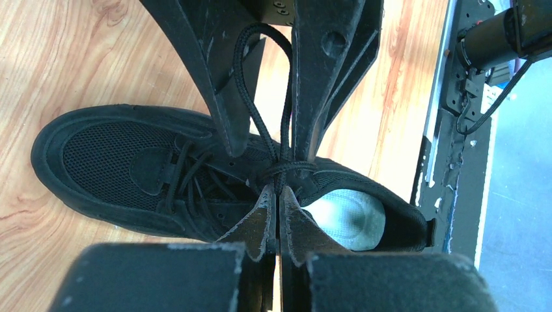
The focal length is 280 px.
**Question:** which is deeper the insole or the black shoe at <133, 162>
**Answer:** the insole

**Question:** What is the real-world size of the black shoe at <133, 162> at its longest?
**Answer:** 0.130 m

**Question:** Does the black shoe at <133, 162> stretch wider than 0.2 m?
**Answer:** no

